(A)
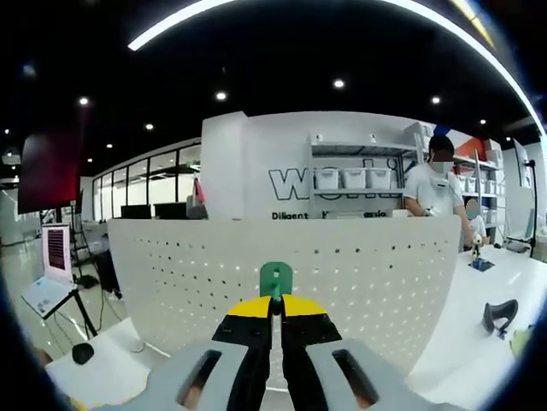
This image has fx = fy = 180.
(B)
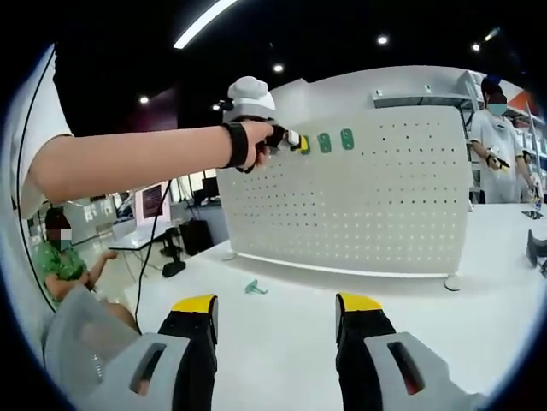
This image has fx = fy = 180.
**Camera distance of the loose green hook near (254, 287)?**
Around 41.5 centimetres.

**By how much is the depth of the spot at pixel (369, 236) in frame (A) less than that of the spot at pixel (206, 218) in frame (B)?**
238.8 centimetres.

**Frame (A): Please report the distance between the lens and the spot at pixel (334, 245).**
Around 20.9 centimetres.

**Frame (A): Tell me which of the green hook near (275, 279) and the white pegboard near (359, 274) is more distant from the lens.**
The white pegboard.

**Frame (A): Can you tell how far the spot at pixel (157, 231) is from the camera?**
Around 25.8 centimetres.

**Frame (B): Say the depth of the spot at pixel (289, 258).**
Around 51.0 centimetres.

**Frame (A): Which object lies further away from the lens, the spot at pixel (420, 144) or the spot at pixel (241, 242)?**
The spot at pixel (420, 144).

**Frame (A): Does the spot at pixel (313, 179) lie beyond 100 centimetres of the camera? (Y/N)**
Y.

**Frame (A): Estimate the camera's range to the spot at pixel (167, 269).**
Around 26.1 centimetres.

